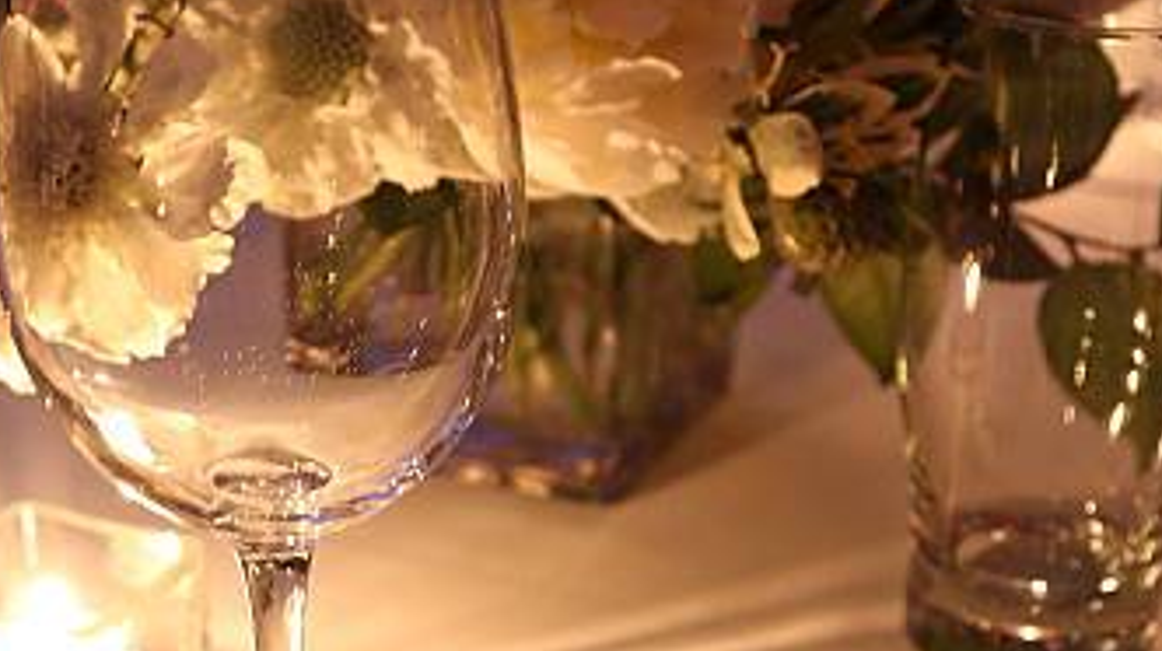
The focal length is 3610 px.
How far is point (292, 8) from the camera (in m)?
0.54
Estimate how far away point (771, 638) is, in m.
0.71
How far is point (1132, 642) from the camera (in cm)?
69.4
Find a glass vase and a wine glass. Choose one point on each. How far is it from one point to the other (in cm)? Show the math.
Glass vase: pixel (596, 358), depth ≈ 77.7 cm
Wine glass: pixel (260, 309), depth ≈ 55.3 cm
Gap across the image ≈ 5.6 cm
Depth gap = 77.7 - 55.3 = 22.4 cm
Total distance = √(gap across the image² + depth gap²) = √(5.6² + 22.4²) = 23.1 cm
